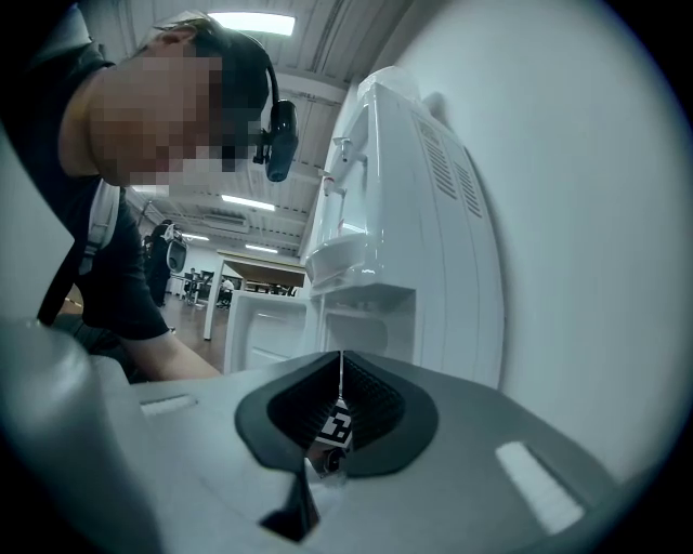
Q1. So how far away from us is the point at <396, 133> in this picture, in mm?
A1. 183 millimeters from the camera.

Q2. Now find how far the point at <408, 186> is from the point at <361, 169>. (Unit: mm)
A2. Somewhere around 172 millimeters.

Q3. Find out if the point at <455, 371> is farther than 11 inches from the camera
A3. nope

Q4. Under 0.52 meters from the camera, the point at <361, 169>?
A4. yep

